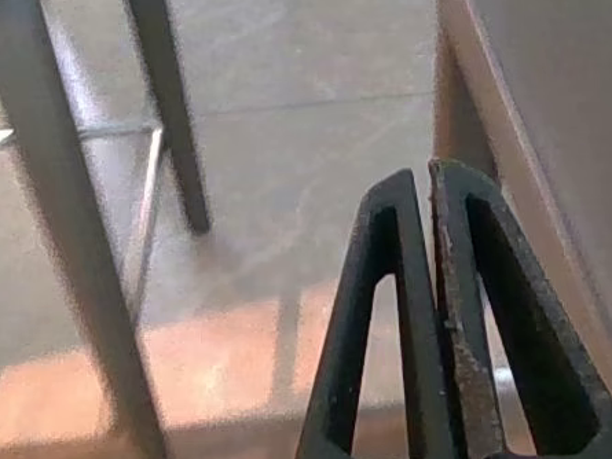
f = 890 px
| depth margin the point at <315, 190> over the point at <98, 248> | 0.6 metres |
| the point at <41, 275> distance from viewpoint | 1.2 metres |
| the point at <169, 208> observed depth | 1.2 metres |
